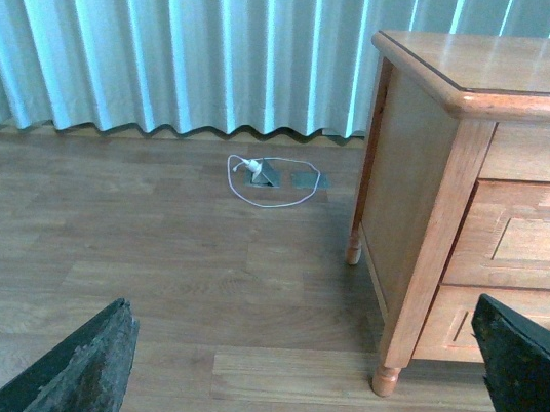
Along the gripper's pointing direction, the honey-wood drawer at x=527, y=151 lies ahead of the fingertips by 32.8 centimeters.
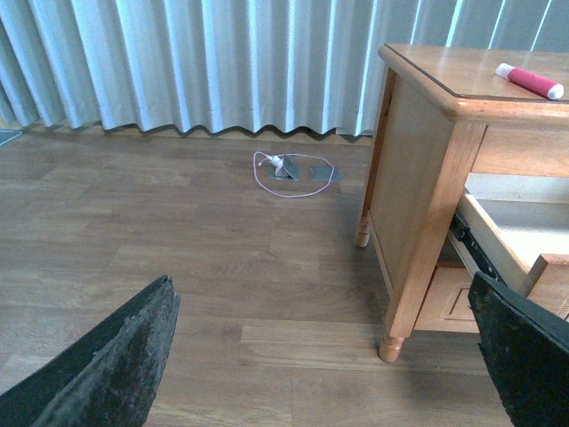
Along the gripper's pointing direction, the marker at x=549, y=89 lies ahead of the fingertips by 31.8 centimeters.
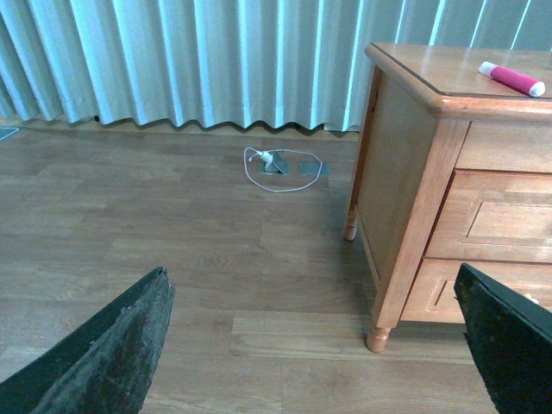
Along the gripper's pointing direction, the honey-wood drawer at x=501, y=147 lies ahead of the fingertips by 32.5 centimeters.
